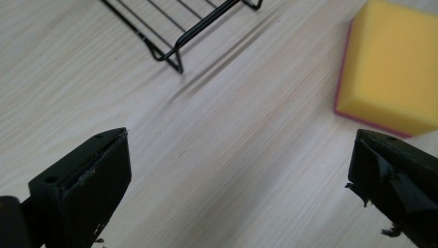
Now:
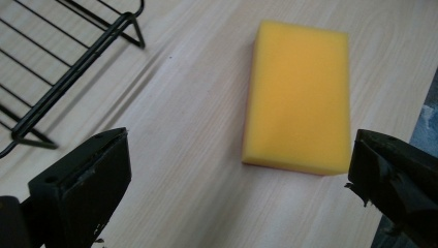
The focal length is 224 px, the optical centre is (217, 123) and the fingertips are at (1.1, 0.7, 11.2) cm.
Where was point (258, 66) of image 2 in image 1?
[365, 33]
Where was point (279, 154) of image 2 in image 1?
[380, 101]
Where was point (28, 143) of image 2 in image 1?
[168, 61]
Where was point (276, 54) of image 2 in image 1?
[381, 25]
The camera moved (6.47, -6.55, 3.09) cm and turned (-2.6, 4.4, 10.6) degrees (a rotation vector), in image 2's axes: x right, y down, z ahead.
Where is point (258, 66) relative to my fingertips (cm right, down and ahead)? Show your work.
Same point in image 1: (365, 33)
Lens distortion: small
With the camera's turn undone = (365, 33) rotated by (2.6, -4.4, -10.6) degrees = (325, 1)
Shift in x = 325 - 258 = 67 px
Pixels from centre = 325 - 217 = 108 px
Depth = (focal length * move right - pixels from centre * move ahead) / shift = (224 * 6.47 - 108 * 3.09) / 67 = (1449.28 - 333.72) / 67 = 1115.56 / 67 = 16.7 cm
Right of the camera = (x - centre x) * depth / focal length = (258 - 217) * 16.7 / 224 = 3.1 cm
Down from the camera = (y - centre y) * depth / focal length = (66 - 123) * 16.7 / 224 = -4.2 cm
Offset = (right, down, depth) - fingertips = (3.1, -4.2, 16.7) - (1.1, 0.7, 11.2) = (2.0, -4.9, 5.5) cm
If I closed now, would that point be between the fingertips? no
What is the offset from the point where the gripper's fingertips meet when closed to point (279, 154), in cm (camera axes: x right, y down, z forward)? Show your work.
Same point in image 1: (380, 101)
Lens distortion: small
With the camera's turn undone = (380, 101) rotated by (2.6, -4.4, -10.6) degrees = (349, 65)
Shift in y = 65 - 154 = -89 px
Pixels from centre = 65 - 123 = -58 px
Depth = (focal length * move down - pixels from centre * move ahead) / shift = (224 * (-6.55) - (-58) * 3.09) / (-89) = (-1467.2 - (-179.22)) / (-89) = -1287.98 / (-89) = 14.5 cm
Right of the camera = (x - centre x) * depth / focal length = (279 - 217) * 14.5 / 224 = 4.0 cm
Down from the camera = (y - centre y) * depth / focal length = (154 - 123) * 14.5 / 224 = 2.0 cm
Offset = (right, down, depth) - fingertips = (4.0, 2.0, 14.5) - (1.1, 0.7, 11.2) = (2.9, 1.3, 3.3) cm
If I closed now, would that point be between the fingertips? no
